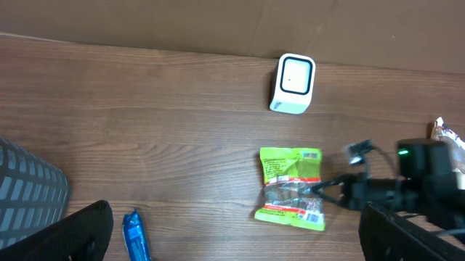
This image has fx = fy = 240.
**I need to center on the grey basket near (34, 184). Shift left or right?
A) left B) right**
A

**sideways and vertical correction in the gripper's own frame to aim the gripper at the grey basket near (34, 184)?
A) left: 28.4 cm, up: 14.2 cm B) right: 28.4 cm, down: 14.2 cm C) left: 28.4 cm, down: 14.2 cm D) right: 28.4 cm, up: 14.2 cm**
C

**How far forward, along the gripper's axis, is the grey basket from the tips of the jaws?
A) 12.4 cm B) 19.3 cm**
B

